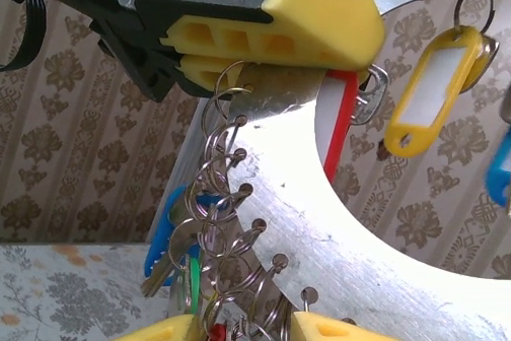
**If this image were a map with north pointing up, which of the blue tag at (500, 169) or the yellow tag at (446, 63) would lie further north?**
the yellow tag

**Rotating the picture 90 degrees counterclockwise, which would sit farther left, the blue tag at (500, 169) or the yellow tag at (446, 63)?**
the yellow tag

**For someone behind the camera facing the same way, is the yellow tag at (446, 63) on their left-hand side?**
no

